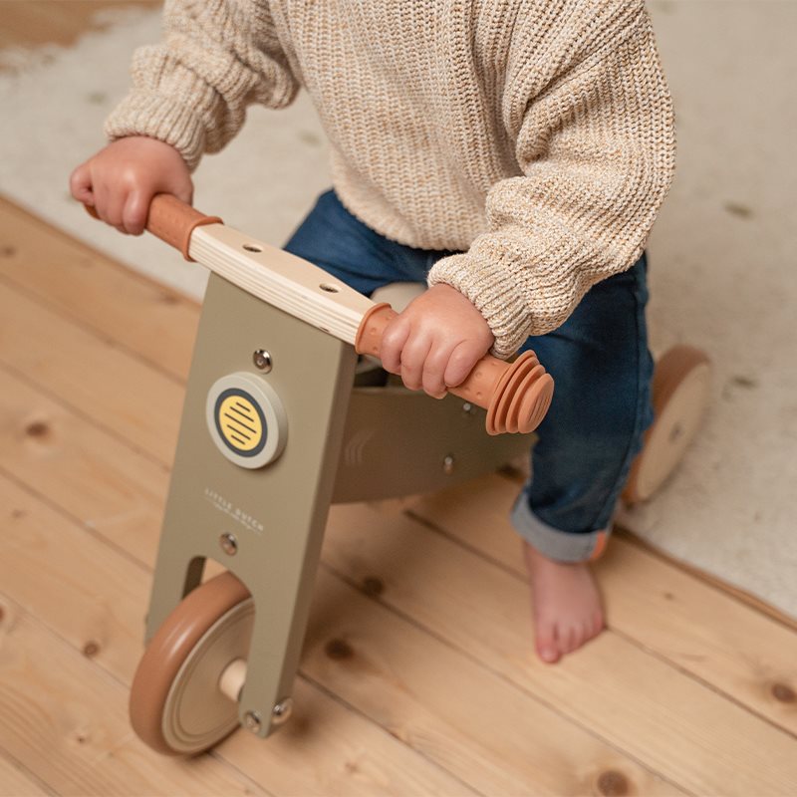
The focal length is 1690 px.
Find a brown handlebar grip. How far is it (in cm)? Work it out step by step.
Pixel: (484, 382)
Endpoints: (361, 324), (546, 409)
Size in the image = √((546 - 361)² + (409 - 324)²) = 204 px
Real size ≈ 11.1 cm
Depth = focal length × real size / size in the image = 1690 × 11.1 / 204 = 92.0 cm
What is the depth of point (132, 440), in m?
1.35
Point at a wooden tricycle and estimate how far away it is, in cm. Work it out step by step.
Pixel: (309, 461)
Endpoints: (130, 708), (679, 346)
Size in the image = √((679 - 130)² + (708 - 346)²) = 658 px
Real size ≈ 41.2 cm
Depth = focal length × real size / size in the image = 1690 × 41.2 / 658 = 105.8 cm
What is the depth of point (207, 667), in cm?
108.3
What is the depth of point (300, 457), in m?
1.02
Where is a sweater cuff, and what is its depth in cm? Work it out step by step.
Pixel: (487, 297)
Endpoints: (450, 255), (525, 340)
Size in the image = √((525 - 450)² + (340 - 255)²) = 113 px
Real size ≈ 6.3 cm
Depth = focal length × real size / size in the image = 1690 × 6.3 / 113 = 94.2 cm
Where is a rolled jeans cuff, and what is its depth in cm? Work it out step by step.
Pixel: (556, 537)
Endpoints: (509, 516), (601, 554)
Size in the image = √((601 - 509)² + (554 - 516)²) = 100 px
Real size ≈ 7.1 cm
Depth = focal length × real size / size in the image = 1690 × 7.1 / 100 = 120.0 cm
